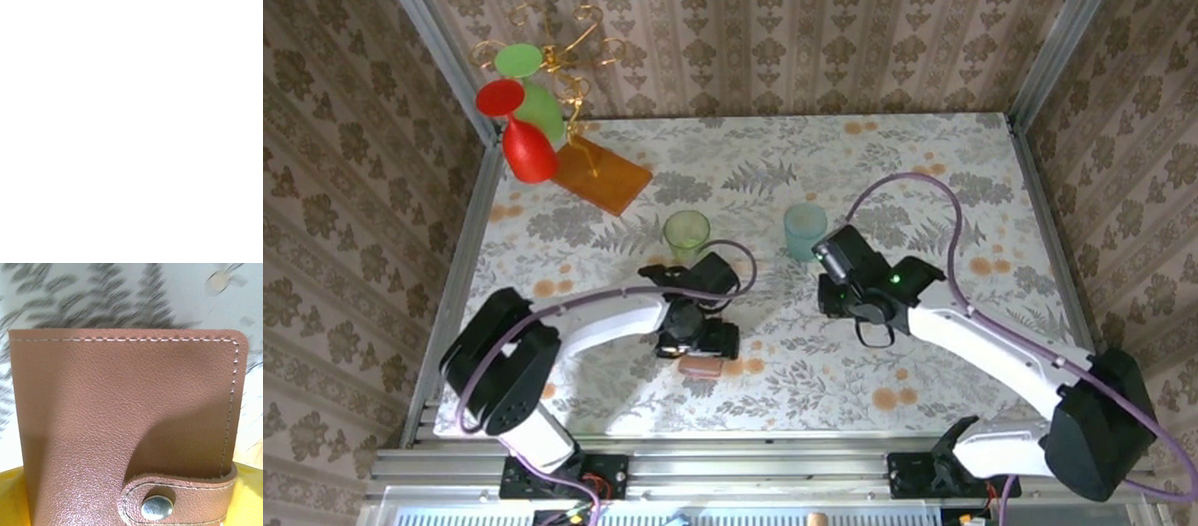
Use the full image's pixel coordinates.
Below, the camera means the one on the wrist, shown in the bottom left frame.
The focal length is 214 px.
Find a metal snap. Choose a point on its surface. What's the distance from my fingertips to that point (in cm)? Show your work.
Where the fingertips would meet: at (125, 473), depth ~ 9.4 cm
Metal snap: at (158, 507), depth ~ 7.0 cm
Ahead = object depth - fingertip depth = 7.0 - 9.4 = -2.4 cm
Right of the fingertips ~ 1.0 cm
Down from the fingertips ~ 0.3 cm
Total distance = sqrt(ahead**2 + right**2 + down**2) = sqrt((-2.4)**2 + 1.0**2 + 0.3**2) = 2.6 cm
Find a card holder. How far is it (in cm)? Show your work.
Position in the image: (125, 417)
Edge pixels: (19, 427), (237, 427)
Size in the image = 237 - 19 = 218 px
Real size ~ 7.1 cm
Depth = focal length * real size / size in the image = 214 * 7.1 / 218 = 7.0 cm
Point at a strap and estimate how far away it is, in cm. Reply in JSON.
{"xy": [186, 490], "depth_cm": 7.0}
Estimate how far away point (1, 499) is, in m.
0.067
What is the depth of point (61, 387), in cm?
6.4
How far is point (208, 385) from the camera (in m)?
0.065
